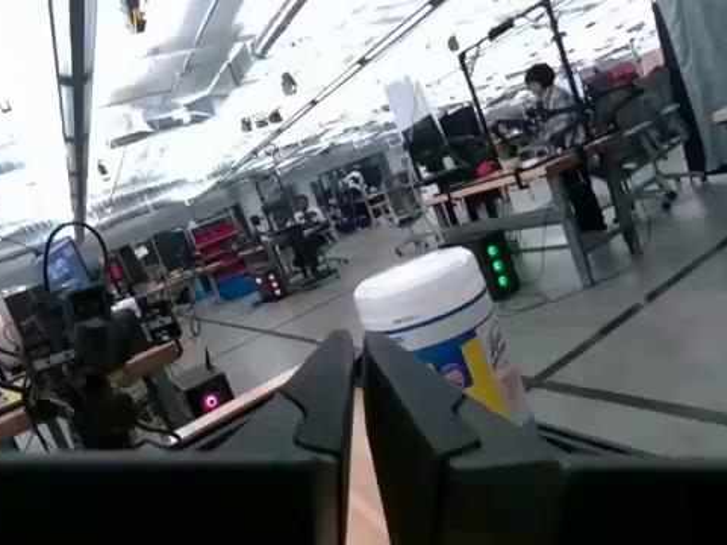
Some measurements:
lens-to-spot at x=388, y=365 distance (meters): 0.09
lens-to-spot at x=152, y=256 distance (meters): 5.83
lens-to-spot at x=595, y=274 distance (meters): 3.65
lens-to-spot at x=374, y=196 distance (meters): 6.30
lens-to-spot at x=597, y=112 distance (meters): 4.05
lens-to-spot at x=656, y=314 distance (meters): 2.75
